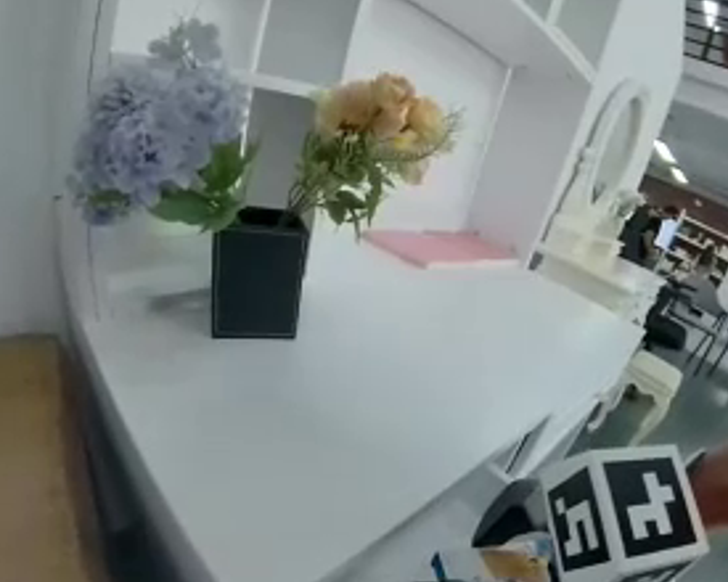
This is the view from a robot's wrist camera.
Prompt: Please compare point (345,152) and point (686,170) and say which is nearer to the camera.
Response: point (345,152)

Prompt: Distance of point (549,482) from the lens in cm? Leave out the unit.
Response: 20.0

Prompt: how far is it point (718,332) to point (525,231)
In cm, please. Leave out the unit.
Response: 332.1

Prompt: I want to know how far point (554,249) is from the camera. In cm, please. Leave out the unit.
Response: 154.4

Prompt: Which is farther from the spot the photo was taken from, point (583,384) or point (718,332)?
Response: point (718,332)

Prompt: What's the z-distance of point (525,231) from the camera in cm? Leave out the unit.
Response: 106.0

